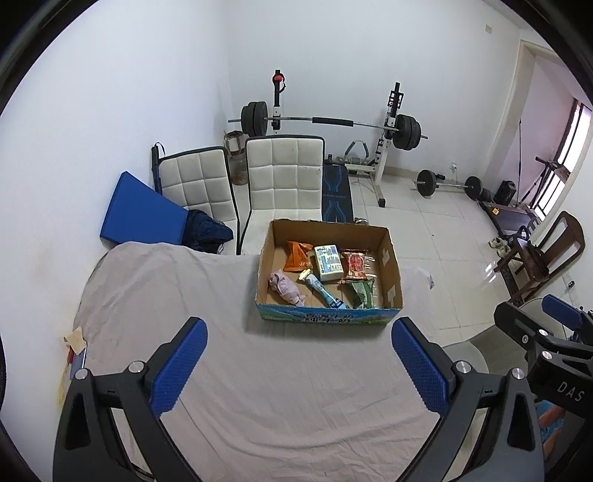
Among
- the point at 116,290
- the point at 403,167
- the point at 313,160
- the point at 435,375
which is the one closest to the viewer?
the point at 435,375

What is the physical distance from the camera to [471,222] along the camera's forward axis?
188.5 centimetres

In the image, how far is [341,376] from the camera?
452 mm

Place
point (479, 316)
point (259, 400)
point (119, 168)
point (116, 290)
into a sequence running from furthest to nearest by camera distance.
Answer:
point (479, 316) > point (119, 168) > point (116, 290) > point (259, 400)

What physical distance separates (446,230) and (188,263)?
6.722 ft

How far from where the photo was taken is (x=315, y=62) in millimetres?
1399

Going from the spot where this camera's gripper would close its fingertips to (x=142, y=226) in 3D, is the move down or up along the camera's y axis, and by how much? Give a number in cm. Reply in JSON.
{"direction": "up", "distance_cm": 13.7}

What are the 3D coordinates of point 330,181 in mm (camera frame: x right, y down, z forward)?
(255, -575, 1785)

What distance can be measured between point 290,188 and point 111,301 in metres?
0.953

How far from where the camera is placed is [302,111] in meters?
1.751

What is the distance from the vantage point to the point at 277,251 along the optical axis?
661 mm

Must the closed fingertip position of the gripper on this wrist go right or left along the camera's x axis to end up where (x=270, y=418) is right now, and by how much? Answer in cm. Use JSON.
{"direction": "left", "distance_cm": 6.2}

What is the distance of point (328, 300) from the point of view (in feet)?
1.799

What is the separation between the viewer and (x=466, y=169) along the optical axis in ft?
6.703

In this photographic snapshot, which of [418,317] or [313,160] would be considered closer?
[418,317]

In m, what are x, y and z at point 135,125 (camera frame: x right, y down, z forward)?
(-0.705, -0.541, 0.675)

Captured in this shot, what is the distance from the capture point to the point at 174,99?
892 millimetres

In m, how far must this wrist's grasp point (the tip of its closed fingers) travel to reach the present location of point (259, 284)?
0.376

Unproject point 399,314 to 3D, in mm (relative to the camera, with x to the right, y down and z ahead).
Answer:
(266, 168, 548)

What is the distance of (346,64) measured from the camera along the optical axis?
54.83 inches

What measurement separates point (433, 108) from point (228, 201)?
2048 millimetres

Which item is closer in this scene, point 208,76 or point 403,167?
point 208,76

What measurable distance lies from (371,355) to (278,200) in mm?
919

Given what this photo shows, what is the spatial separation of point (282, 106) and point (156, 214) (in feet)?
4.633

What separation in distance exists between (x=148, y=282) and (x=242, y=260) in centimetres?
30.5

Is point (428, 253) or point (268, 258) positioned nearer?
point (268, 258)

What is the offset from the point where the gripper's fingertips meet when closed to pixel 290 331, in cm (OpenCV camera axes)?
(-2.1, 15.5, 38.9)
